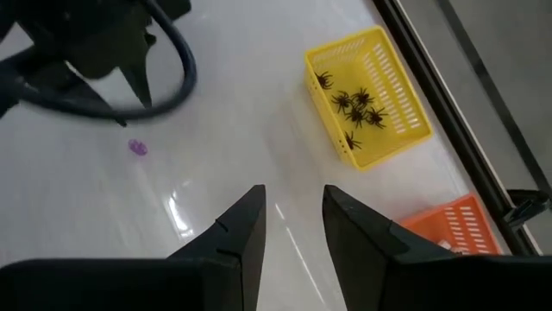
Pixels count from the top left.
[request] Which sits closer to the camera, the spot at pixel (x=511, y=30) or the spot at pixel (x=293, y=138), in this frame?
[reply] The spot at pixel (x=293, y=138)
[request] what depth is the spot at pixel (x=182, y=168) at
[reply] 33.9cm
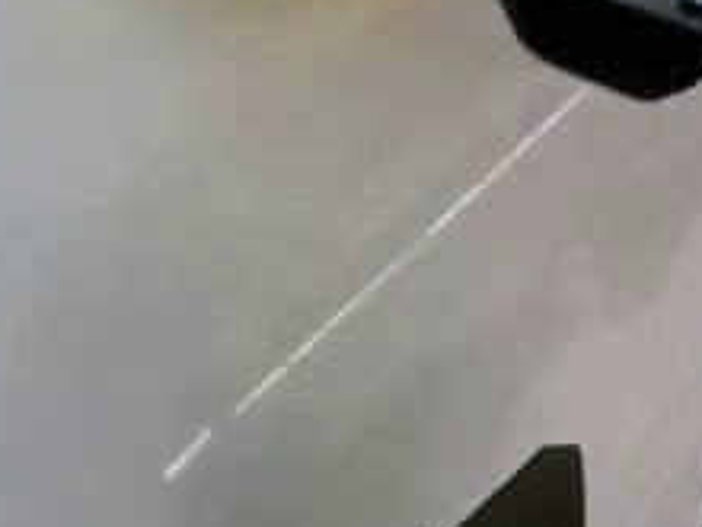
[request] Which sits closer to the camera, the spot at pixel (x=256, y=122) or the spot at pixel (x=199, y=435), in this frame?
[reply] The spot at pixel (x=199, y=435)
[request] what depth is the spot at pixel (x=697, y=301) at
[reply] 39.0cm
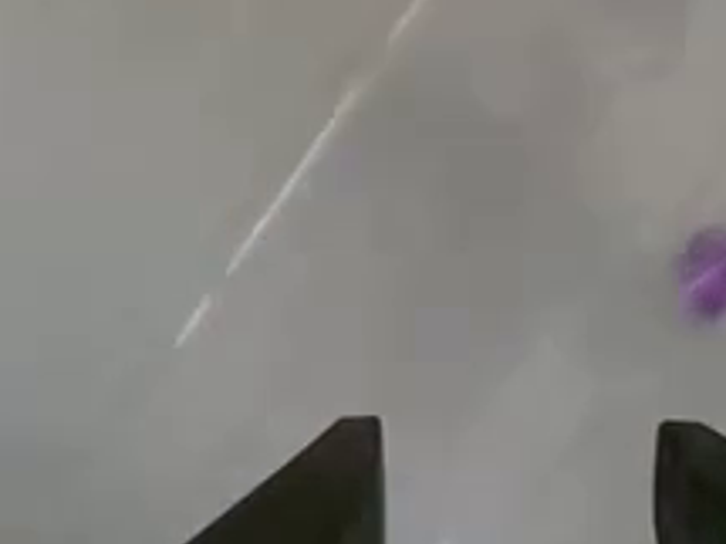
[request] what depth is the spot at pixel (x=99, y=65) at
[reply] 27.5cm
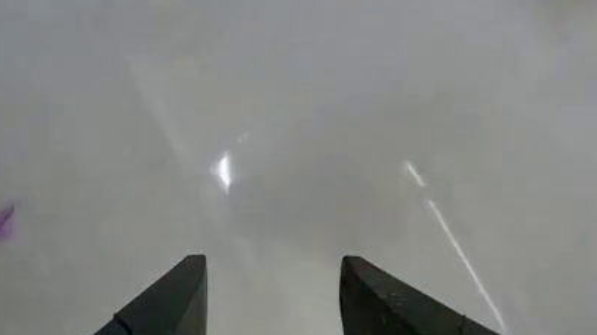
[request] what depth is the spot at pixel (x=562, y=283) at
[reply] 27.3cm
